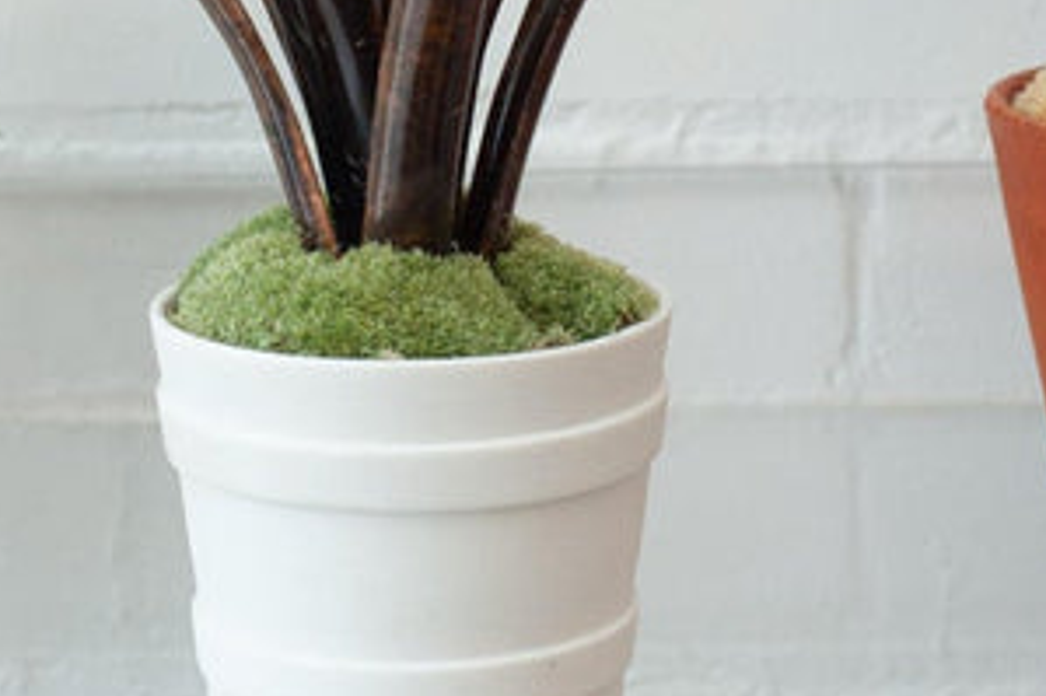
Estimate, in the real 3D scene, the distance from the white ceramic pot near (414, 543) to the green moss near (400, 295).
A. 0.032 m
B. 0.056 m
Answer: B
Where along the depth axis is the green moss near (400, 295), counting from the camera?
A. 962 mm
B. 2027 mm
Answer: A
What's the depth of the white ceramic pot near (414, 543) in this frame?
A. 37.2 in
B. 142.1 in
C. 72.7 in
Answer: A
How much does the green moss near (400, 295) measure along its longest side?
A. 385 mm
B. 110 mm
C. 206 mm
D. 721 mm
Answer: B
